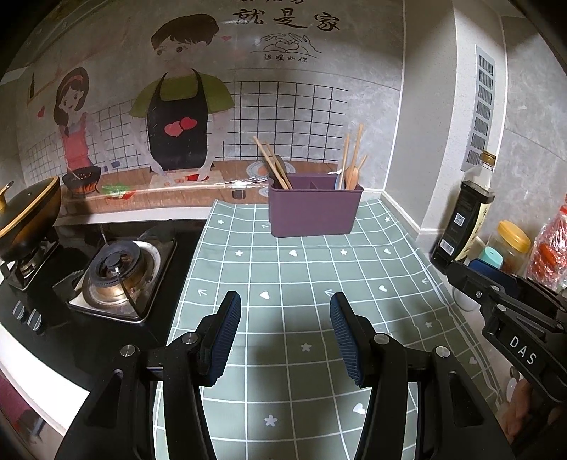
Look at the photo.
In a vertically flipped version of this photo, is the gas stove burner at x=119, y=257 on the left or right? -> left
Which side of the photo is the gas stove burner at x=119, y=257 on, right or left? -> left
